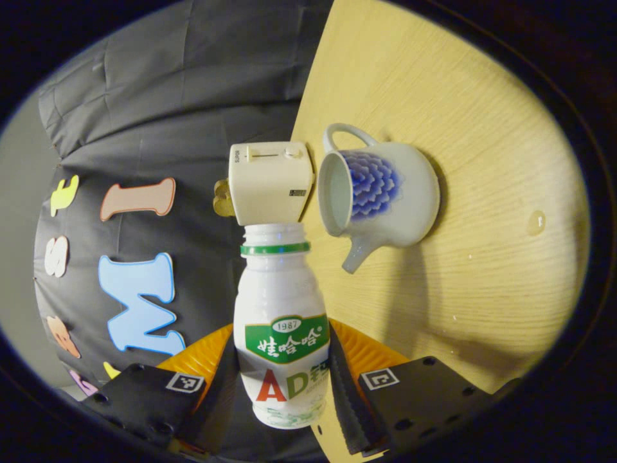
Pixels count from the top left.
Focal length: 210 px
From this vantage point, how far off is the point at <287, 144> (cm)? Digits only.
39.5
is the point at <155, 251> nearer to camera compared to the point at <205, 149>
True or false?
True
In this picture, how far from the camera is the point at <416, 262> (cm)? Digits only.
15.1
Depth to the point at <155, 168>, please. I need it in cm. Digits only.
53.9
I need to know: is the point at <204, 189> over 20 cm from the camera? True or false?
True
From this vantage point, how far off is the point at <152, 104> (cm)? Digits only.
42.2
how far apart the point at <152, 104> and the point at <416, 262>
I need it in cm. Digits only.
85.8
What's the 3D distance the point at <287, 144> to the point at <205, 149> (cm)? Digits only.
39.6
